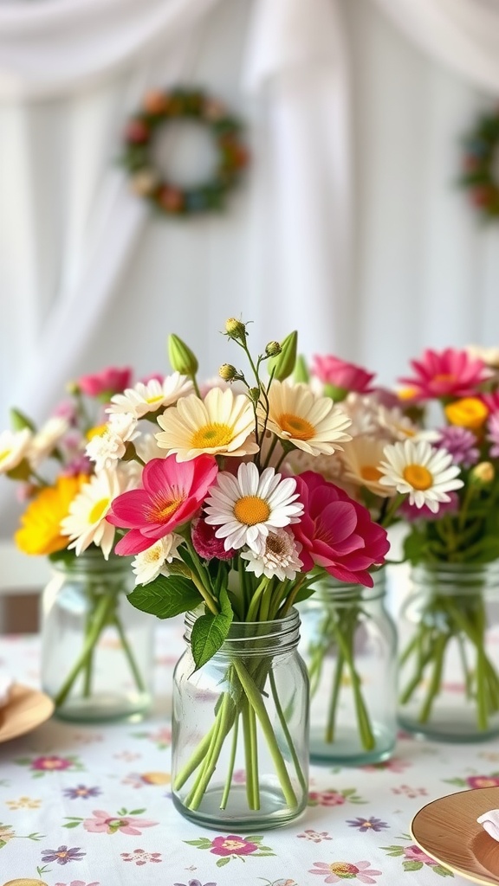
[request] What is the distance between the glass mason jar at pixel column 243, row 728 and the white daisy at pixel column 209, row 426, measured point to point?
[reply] About 0.217 m apart.
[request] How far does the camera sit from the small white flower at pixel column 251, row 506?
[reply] Approximately 0.992 m.
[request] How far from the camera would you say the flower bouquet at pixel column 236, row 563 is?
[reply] I'd say 1.048 m.
